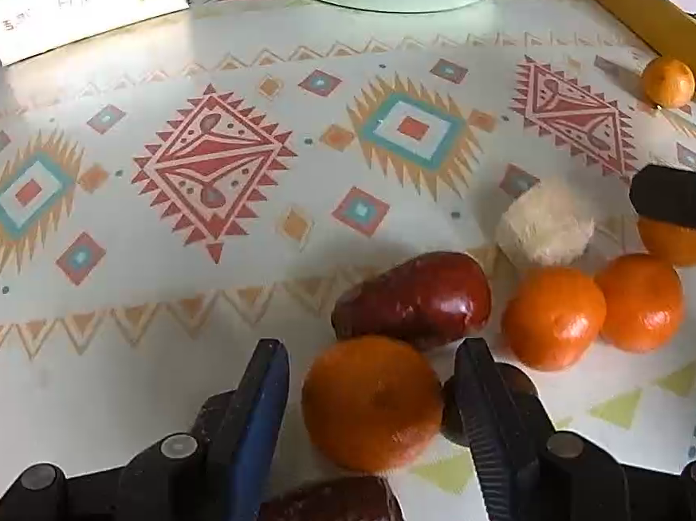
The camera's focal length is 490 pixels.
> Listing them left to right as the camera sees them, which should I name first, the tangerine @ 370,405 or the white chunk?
The tangerine
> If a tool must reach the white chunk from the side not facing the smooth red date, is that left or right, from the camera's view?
Right
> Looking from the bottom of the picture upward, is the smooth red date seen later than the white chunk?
No
